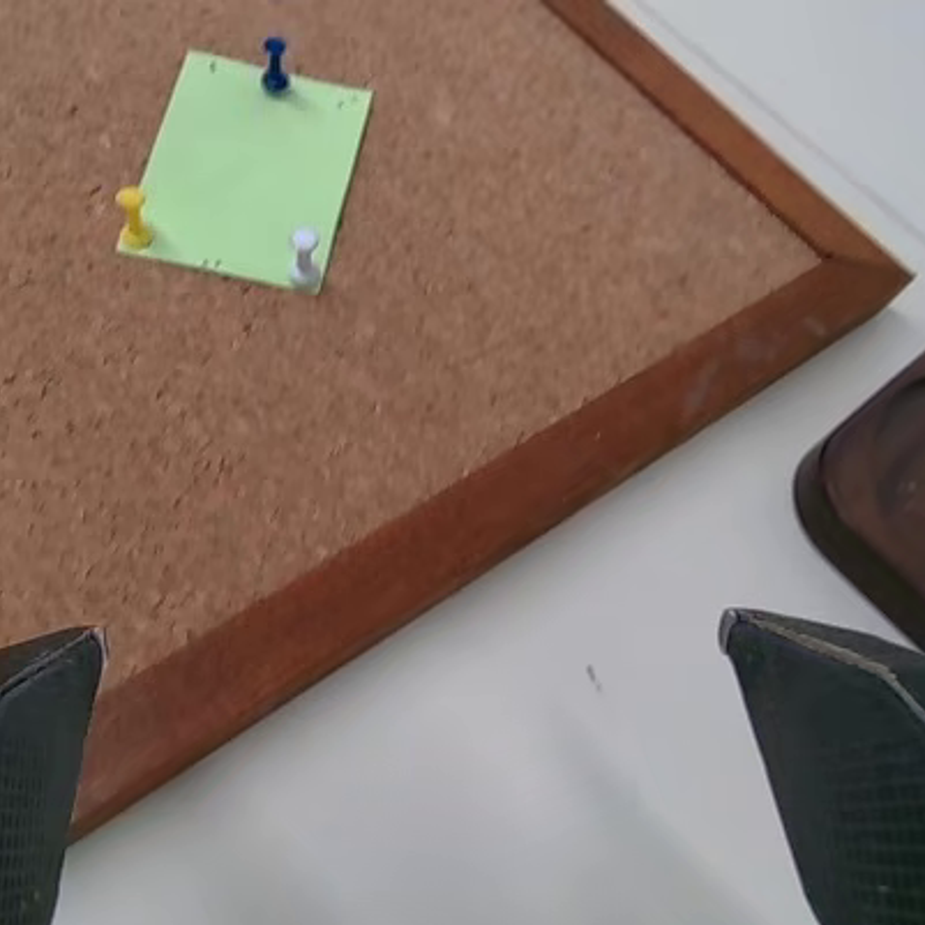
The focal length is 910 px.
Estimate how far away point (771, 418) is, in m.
0.234
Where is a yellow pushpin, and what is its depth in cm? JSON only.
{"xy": [134, 236], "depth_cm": 21.5}
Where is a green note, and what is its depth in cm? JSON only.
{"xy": [245, 167], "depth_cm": 23.1}
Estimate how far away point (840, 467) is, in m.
0.217
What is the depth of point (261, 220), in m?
0.224
